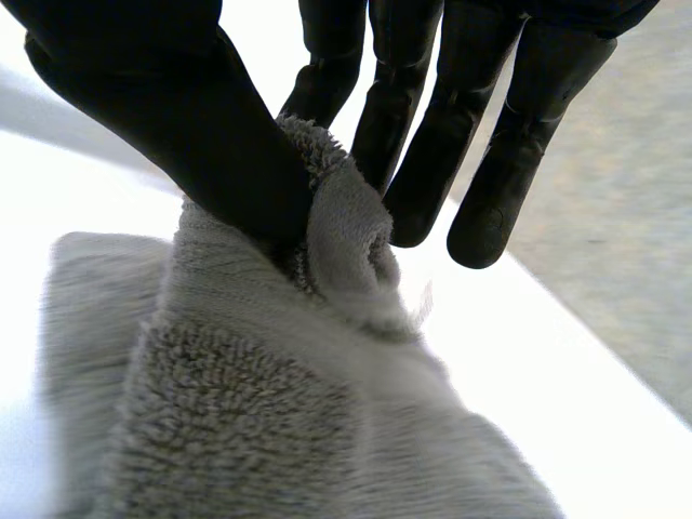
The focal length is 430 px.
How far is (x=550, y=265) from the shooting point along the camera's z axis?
2.135 feet

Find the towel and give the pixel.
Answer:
(271,411)

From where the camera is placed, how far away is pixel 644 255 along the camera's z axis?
0.559 metres

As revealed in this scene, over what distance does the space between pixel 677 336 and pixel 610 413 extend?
0.177 meters

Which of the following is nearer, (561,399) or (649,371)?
(561,399)

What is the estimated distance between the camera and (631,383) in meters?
0.517

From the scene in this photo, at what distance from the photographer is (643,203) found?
22.43 inches

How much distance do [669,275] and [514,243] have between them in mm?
218

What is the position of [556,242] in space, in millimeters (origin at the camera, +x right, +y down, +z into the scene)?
(328, -20, 651)

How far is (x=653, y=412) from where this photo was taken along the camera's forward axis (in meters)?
0.480

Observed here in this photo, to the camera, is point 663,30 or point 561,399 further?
point 663,30

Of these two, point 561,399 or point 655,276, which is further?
point 655,276

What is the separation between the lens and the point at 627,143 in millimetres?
597

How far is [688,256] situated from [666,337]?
10.4cm

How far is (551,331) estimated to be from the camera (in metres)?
0.520

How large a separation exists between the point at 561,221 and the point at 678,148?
0.167m

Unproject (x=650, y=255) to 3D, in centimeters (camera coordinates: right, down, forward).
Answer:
(40.5, 0.0, 55.5)

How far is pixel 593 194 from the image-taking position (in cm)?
62.1
